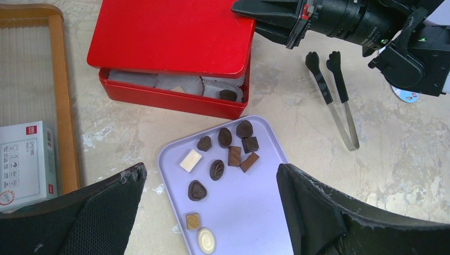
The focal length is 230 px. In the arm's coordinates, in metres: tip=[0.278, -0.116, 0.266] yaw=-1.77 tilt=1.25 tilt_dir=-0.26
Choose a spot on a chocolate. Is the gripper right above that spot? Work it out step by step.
Chocolate: pixel (197, 192)
Spot straight below the gripper: (193, 204)
Gap right in the image ≈ 0.006 m
Gap up in the image ≈ 0.017 m
Image right, in the arm's axes = (cos(yaw), sin(yaw)) = (cos(-1.77), sin(-1.77)) = (-0.198, -0.980)
Image up, in the arm's axes = (-sin(yaw), cos(yaw)) = (0.980, -0.198)
Move = gap right × image right + gap up × image up = 0.006 × (-0.198, -0.980) + 0.017 × (0.980, -0.198) = (0.015, -0.009) m
New position = tip + move = (0.278, -0.116) + (0.015, -0.009) = (0.293, -0.125) m
Distance to move = √(0.015² + (-0.009)²) = 0.017 m
Lined up (within 0.02 m)? 0.017 < 0.02, so yes
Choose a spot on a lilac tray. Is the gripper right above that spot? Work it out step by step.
Lilac tray: pixel (239, 210)
Spot straight below the gripper: (193, 204)
Gap right in the image ≈ 0.079 m
Gap up in the image ≈ -0.007 m
Image right, in the arm's axes = (cos(yaw), sin(yaw)) = (cos(-1.77), sin(-1.77)) = (-0.198, -0.980)
Image up, in the arm's axes = (-sin(yaw), cos(yaw)) = (0.980, -0.198)
Move = gap right × image right + gap up × image up = 0.079 × (-0.198, -0.980) + (-0.007) × (0.980, -0.198) = (-0.023, -0.076) m
New position = tip + move = (0.278, -0.116) + (-0.023, -0.076) = (0.255, -0.192) m
Distance to move = √((-0.023)² + (-0.076)²) = 0.079 m
Lined up (within 0.02 m)? 0.079 ≥ 0.02, so no
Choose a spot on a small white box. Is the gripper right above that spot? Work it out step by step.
Small white box: pixel (27, 156)
Spot straight below the gripper: (193, 204)
Gap right in the image ≈ -0.226 m
Gap up in the image ≈ 0.049 m
Image right, in the arm's axes = (cos(yaw), sin(yaw)) = (cos(-1.77), sin(-1.77)) = (-0.198, -0.980)
Image up, in the arm's axes = (-sin(yaw), cos(yaw)) = (0.980, -0.198)
Move = gap right × image right + gap up × image up = -0.226 × (-0.198, -0.980) + 0.049 × (0.980, -0.198) = (0.093, 0.212) m
New position = tip + move = (0.278, -0.116) + (0.093, 0.212) = (0.371, 0.096) m
Distance to move = √(0.093² + 0.212²) = 0.232 m
Lined up (within 0.02 m)? 0.232 ≥ 0.02, so no
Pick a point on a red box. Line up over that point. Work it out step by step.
Red box: pixel (156, 36)
Spot straight below the gripper: (193, 204)
Gap right in the image ≈ -0.069 m
Gap up in the image ≈ 0.192 m
Image right, in the arm's axes = (cos(yaw), sin(yaw)) = (cos(-1.77), sin(-1.77)) = (-0.198, -0.980)
Image up, in the arm's axes = (-sin(yaw), cos(yaw)) = (0.980, -0.198)
Move = gap right × image right + gap up × image up = -0.069 × (-0.198, -0.980) + 0.192 × (0.980, -0.198) = (0.202, 0.030) m
New position = tip + move = (0.278, -0.116) + (0.202, 0.030) = (0.480, -0.086) m
Distance to move = √(0.202² + 0.030²) = 0.204 m
Lined up before the move (within 0.02 m)? 0.204 ≥ 0.02, so no
